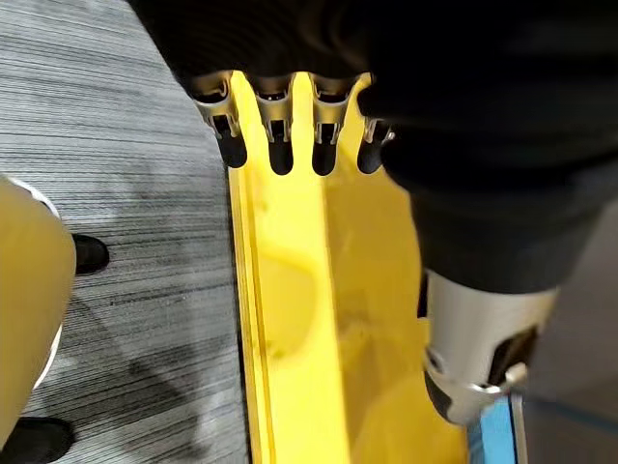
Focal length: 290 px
the surface at (x=115, y=341) to the surface at (x=593, y=372) straight line	85.2 centimetres
farther item, the surface at (x=100, y=204) vs the surface at (x=430, y=302)	The surface at (x=100, y=204)
camera-to-surface at (x=182, y=217) distance	50.3 centimetres
the surface at (x=150, y=201) camera distance	48.3 centimetres
the surface at (x=115, y=341) range from camera	44.2 centimetres
more remote of the surface at (x=593, y=372) and the surface at (x=303, y=198)	The surface at (x=593, y=372)
